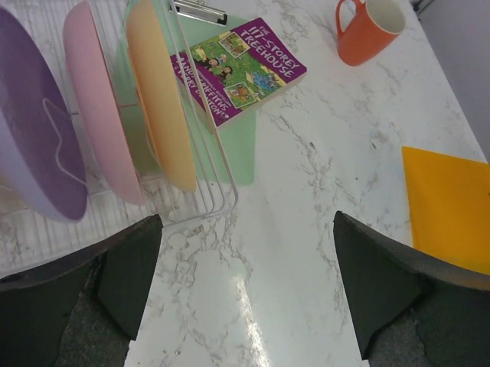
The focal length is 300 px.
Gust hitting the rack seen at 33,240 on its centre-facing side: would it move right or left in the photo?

left

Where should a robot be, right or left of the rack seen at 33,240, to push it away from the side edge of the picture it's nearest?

left

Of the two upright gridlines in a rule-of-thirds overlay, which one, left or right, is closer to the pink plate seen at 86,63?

left

